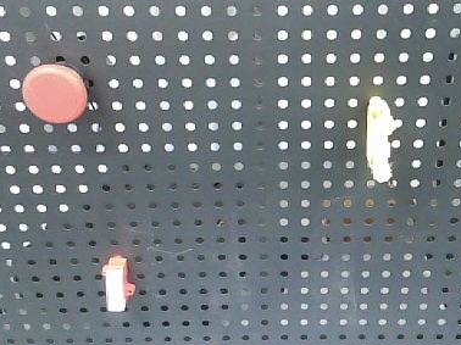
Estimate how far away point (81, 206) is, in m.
0.436
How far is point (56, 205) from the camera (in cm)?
43.6
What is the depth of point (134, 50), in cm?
38.4
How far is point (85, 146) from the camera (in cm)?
41.2
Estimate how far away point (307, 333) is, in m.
0.492
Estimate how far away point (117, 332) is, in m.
0.491
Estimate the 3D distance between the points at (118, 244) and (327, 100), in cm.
19.1
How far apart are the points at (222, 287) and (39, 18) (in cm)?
23.4
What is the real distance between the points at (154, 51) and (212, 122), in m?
0.060
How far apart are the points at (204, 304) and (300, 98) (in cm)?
18.8
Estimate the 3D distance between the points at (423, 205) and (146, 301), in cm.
22.9
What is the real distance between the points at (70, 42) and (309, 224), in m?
0.208
